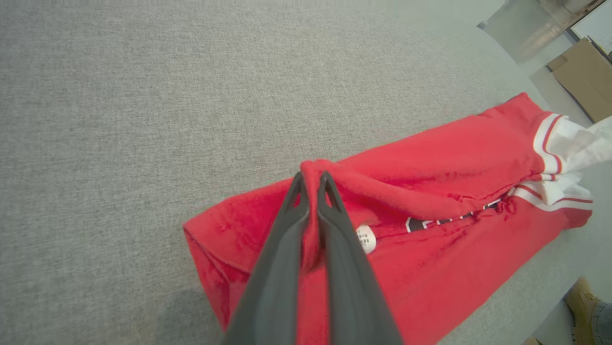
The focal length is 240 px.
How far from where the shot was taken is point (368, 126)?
209 millimetres

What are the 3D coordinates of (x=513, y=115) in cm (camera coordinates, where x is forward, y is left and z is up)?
(29.0, -26.8, 6.3)

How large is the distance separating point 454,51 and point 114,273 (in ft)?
1.538

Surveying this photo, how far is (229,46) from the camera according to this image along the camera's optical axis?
0.641 ft

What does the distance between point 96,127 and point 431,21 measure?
481 millimetres

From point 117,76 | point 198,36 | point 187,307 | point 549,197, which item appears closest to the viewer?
point 187,307

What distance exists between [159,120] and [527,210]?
340 mm

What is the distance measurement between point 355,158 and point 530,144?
0.227 m

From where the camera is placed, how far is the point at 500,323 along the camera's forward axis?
19.5cm

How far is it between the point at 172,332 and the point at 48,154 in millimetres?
117

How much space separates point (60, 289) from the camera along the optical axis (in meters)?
0.103

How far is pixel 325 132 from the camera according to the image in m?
0.189

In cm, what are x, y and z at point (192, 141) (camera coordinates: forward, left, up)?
(15.1, 7.3, 1.5)

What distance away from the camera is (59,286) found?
103mm

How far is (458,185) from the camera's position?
0.200 m

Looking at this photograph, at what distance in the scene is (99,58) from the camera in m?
0.153

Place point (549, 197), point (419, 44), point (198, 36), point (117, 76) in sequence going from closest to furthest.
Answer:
point (117, 76) → point (198, 36) → point (549, 197) → point (419, 44)

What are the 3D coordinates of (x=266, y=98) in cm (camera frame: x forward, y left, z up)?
(18.4, 3.1, 5.2)

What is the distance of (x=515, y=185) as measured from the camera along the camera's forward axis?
0.228m

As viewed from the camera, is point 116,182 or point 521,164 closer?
point 116,182

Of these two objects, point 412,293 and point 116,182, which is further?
point 412,293

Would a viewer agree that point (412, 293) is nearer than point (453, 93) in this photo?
Yes
